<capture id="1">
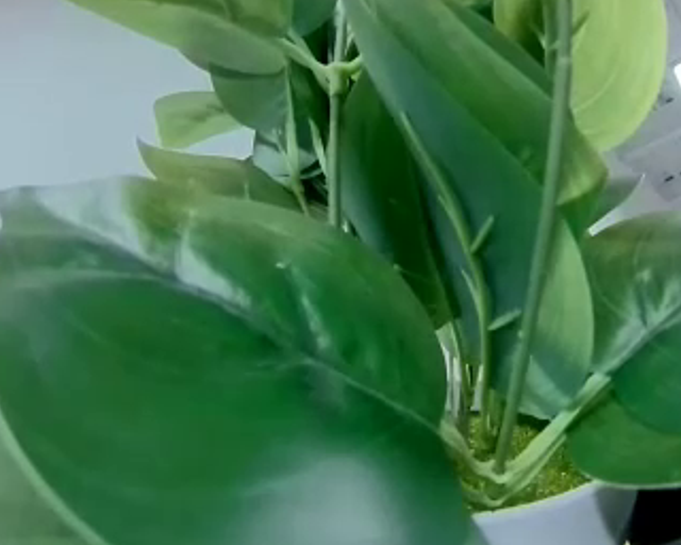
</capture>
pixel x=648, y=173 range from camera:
239 cm
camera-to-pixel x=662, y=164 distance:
230 cm
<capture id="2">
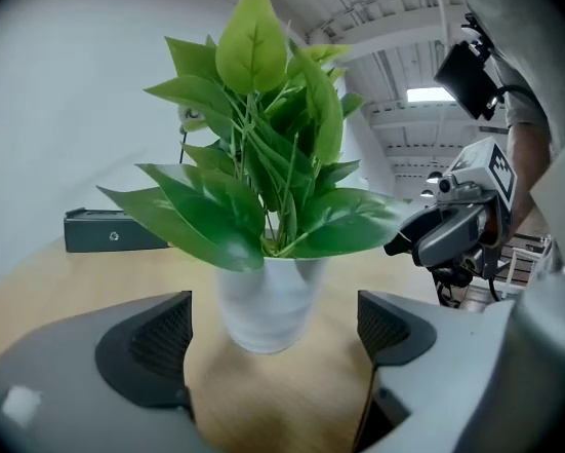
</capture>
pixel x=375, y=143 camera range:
266 cm
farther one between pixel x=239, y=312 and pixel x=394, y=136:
pixel x=394, y=136
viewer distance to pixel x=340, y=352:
12 cm
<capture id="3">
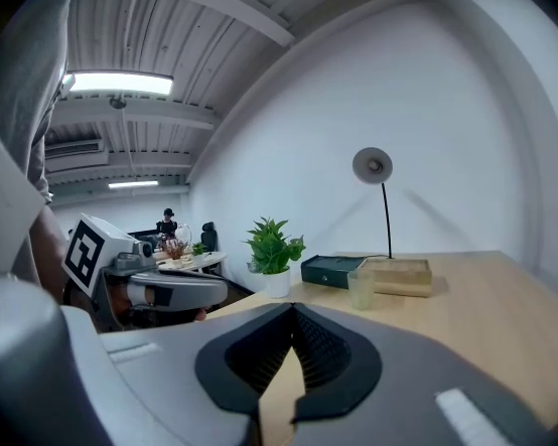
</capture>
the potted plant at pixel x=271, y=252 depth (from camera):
48 cm
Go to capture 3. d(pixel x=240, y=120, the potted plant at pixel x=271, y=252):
193 cm
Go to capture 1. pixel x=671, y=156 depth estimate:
215 cm
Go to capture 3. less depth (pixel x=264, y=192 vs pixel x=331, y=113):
pixel x=331, y=113
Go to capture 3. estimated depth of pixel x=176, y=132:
238 cm
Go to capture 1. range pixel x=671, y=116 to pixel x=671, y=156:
83 cm
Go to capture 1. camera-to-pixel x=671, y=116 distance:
168 cm
